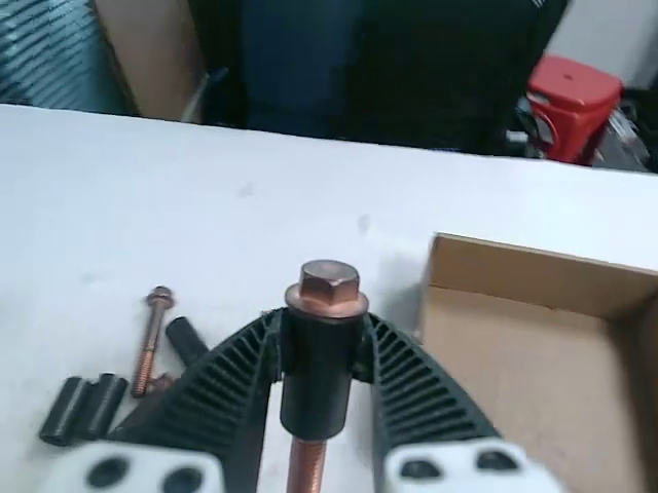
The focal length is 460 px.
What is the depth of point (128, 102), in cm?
109.2
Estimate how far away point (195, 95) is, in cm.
132.2
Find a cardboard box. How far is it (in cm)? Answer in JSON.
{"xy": [545, 334], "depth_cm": 31.7}
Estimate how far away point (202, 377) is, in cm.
9.8
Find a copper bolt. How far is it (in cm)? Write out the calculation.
Location: (160, 300)
Edge pixels: (144, 394), (162, 287)
Span in the image = √((162 − 144)² + (394 − 287)²) = 109 px
True span ≈ 7.4 cm
Depth = focal length × true span / span in the image = 460 × 7.4 / 109 = 31.2 cm
